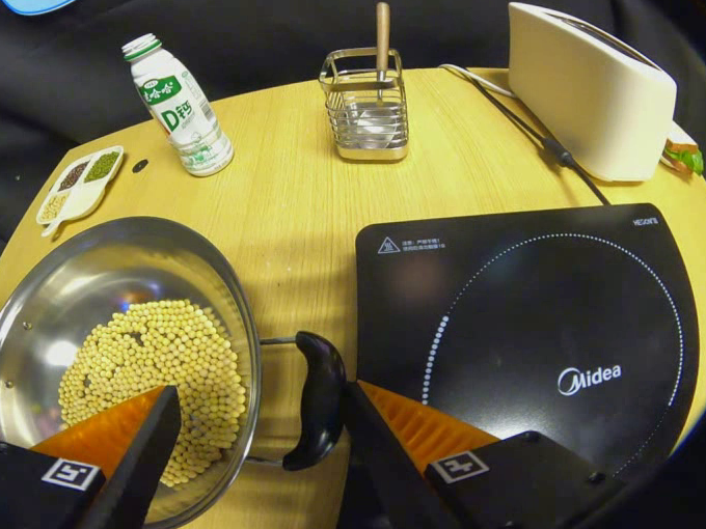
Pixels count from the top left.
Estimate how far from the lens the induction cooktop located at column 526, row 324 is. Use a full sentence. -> The distance between the camera and the induction cooktop located at column 526, row 324 comes out to 17.7 cm.
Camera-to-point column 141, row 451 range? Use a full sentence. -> From the viewpoint of this photo, point column 141, row 451 is 7.7 cm away.
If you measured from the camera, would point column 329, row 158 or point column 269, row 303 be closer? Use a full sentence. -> Between point column 329, row 158 and point column 269, row 303, the one more in the foreground is point column 269, row 303.
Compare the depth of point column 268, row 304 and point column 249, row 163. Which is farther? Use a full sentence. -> Between point column 268, row 304 and point column 249, row 163, the object deeper in the scene is point column 249, row 163.
